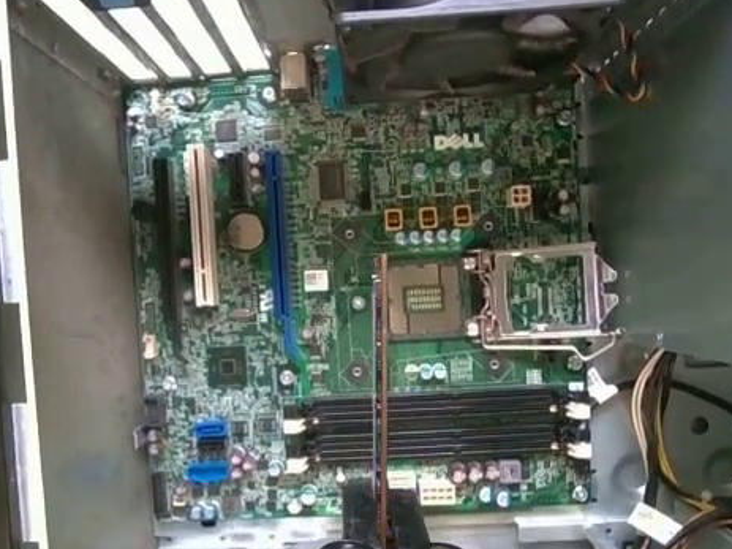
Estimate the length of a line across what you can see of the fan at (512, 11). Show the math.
Actual size: about 8.7 cm
Endpoints: (337, 17), (610, 8)
Apparent size = sqrt((610 - 337)^2 + (17 - 8)^2) = 273 px
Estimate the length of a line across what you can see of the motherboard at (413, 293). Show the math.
Actual size: about 24.2 cm
Endpoints: (140, 302), (593, 288)
Apparent size = sqrt((593 - 140)^2 + (302 - 288)^2) = 453 px
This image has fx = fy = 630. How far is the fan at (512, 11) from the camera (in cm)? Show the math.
Depth = focal length * actual size / apparent size = 630 * 8.7 / 273 = 20.1 cm
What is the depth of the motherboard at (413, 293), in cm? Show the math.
Depth = focal length * actual size / apparent size = 630 * 24.2 / 453 = 33.7 cm
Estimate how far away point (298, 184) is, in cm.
34.2
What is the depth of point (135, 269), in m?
0.353
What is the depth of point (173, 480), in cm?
35.2
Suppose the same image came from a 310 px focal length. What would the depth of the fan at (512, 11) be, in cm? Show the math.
Depth = focal length * actual size / apparent size = 310 * 8.7 / 273 = 9.9 cm
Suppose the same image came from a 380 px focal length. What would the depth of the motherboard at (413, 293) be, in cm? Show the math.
Depth = focal length * actual size / apparent size = 380 * 24.2 / 453 = 20.3 cm
